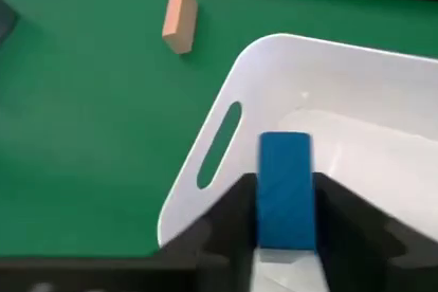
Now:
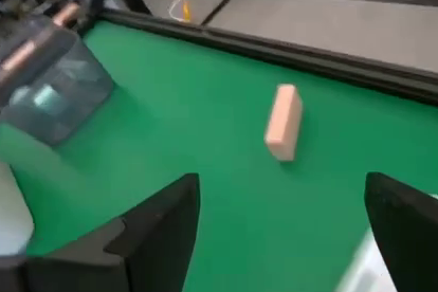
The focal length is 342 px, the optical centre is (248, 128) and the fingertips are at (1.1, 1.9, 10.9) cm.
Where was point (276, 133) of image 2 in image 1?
[171, 27]
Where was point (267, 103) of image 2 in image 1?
[162, 3]
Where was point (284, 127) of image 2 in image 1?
[177, 20]
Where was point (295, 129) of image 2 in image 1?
[192, 23]
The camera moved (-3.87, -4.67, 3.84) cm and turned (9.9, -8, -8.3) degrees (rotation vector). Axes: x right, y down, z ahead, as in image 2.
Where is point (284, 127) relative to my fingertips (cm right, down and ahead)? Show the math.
In image 1: (177, 20)
Lens distortion: small
Corrected for the turn = (177, 20) rotated by (-9.9, 8, 8.3) degrees = (239, 78)
Disparity in y = 78 − 127 = -49 px
Pixels from centre = 78 − 128 = -50 px
Depth = (focal length × move down − pixels from centre × move ahead) ÷ disparity = (342 × (-4.67) − (-50) × 3.84) ÷ (-49) = (-1597.14 − (-192)) ÷ (-49) = -1405.14 ÷ (-49) = 28.7 cm
Right of the camera = (x − centre x) × depth ÷ focal length = (284 − 248) × 28.7 ÷ 342 = 3.0 cm
Down from the camera = (y − centre y) × depth ÷ focal length = (127 − 128) × 28.7 ÷ 342 = -0.1 cm
Offset = (right, down, depth) − fingertips = (3.0, -0.1, 28.7) − (1.1, 1.9, 10.9) = (1.9, -2.0, 17.8) cm
Between the fingers? no
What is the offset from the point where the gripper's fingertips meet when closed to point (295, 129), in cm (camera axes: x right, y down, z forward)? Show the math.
In image 1: (192, 23)
Lens distortion: small
Corrected for the turn = (192, 23) rotated by (-9.9, 8, 8.3) degrees = (252, 82)
Disparity in y = 82 − 129 = -47 px
Pixels from centre = 82 − 128 = -46 px
Depth = (focal length × move down − pixels from centre × move ahead) ÷ disparity = (342 × (-4.67) − (-46) × 3.84) ÷ (-47) = (-1597.14 − (-176.64)) ÷ (-47) = -1420.5 ÷ (-47) = 30.2 cm
Right of the camera = (x − centre x) × depth ÷ focal length = (295 − 248) × 30.2 ÷ 342 = 4.2 cm
Down from the camera = (y − centre y) × depth ÷ focal length = (129 − 128) × 30.2 ÷ 342 = 0.1 cm
Offset = (right, down, depth) − fingertips = (4.2, 0.1, 30.2) − (1.1, 1.9, 10.9) = (3.1, -1.8, 19.3) cm
Between the fingers? no
